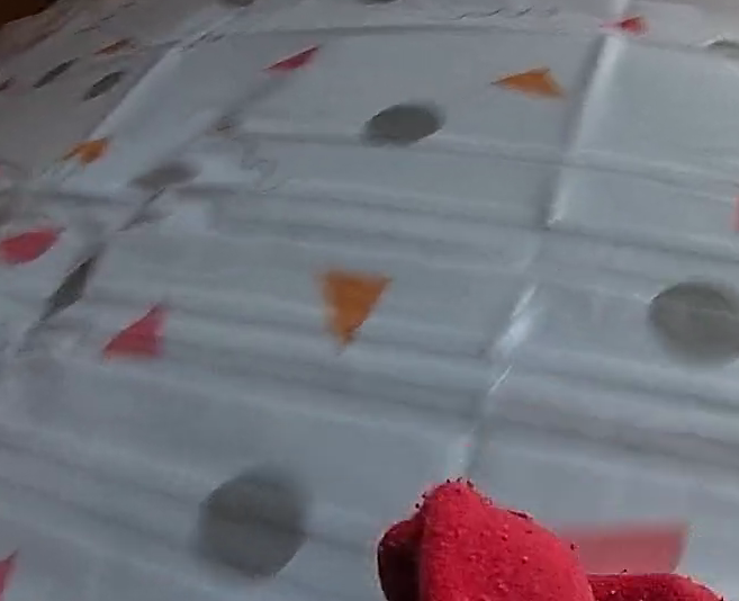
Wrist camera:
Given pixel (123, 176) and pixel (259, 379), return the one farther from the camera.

Pixel (123, 176)

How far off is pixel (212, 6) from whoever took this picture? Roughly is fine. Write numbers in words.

Forty-four centimetres

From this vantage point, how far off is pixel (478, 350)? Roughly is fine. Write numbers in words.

Nineteen centimetres

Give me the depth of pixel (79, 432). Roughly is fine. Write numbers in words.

Twenty centimetres

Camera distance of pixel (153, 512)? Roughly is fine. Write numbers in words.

Eighteen centimetres

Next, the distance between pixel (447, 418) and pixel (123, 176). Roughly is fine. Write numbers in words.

Twenty-one centimetres

